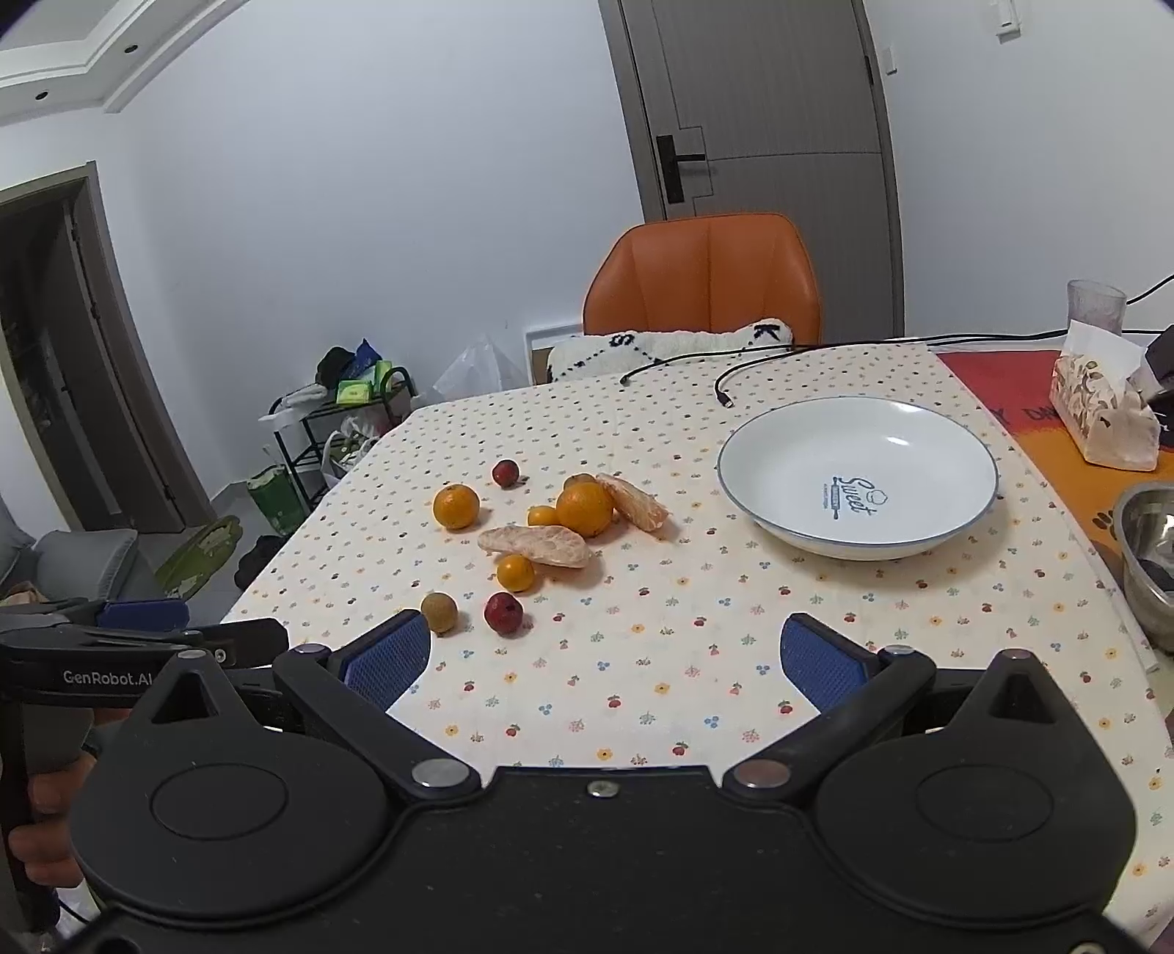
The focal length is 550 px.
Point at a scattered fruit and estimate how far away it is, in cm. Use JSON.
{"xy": [458, 505], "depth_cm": 45.0}
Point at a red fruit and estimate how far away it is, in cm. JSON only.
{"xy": [507, 475], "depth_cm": 50.1}
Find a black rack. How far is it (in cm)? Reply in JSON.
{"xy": [389, 389], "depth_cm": 193.5}
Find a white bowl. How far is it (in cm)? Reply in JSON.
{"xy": [850, 478], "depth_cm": 40.0}
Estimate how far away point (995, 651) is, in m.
0.238
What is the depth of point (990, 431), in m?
0.415
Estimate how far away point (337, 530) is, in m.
0.502
